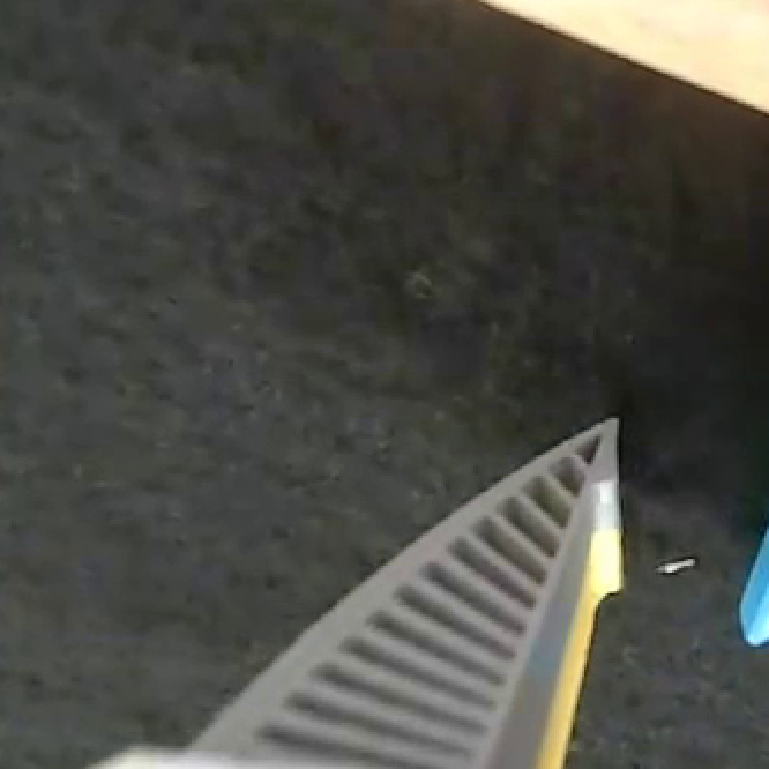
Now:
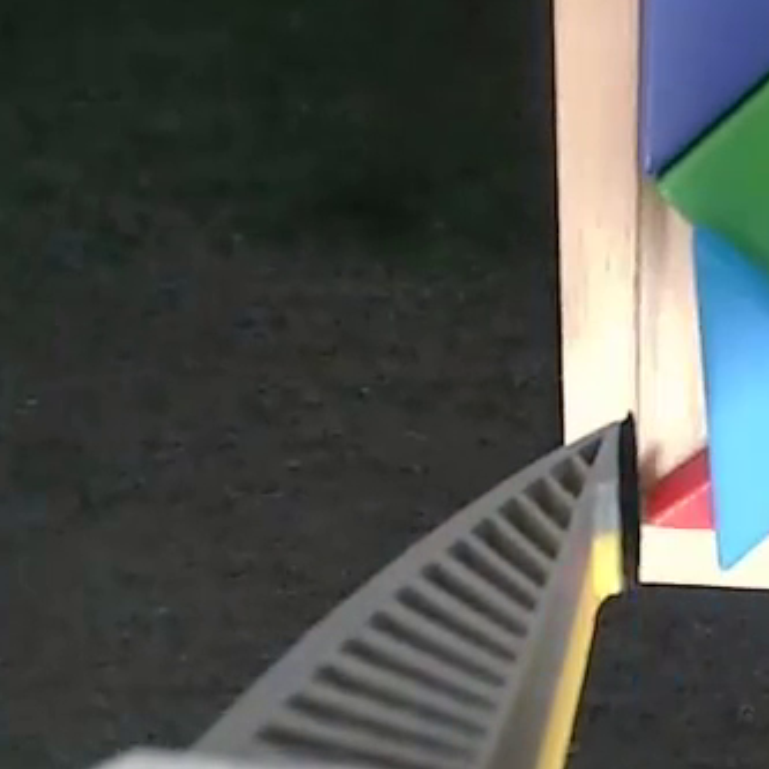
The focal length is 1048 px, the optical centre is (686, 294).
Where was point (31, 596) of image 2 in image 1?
out of view
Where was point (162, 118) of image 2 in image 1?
out of view
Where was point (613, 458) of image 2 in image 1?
on the gripper
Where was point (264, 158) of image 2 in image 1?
out of view
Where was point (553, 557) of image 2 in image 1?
on the gripper
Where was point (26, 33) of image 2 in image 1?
out of view
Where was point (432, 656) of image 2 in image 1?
on the gripper
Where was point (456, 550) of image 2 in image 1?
on the gripper
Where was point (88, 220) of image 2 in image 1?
out of view
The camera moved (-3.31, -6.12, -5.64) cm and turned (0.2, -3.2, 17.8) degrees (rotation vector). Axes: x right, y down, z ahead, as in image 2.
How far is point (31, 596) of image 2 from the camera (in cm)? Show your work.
In image 1: out of view, so can't triangulate
Estimated depth ≈ 16.9 cm
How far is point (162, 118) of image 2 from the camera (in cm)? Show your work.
In image 1: out of view, so can't triangulate
Estimated depth ≈ 13.2 cm
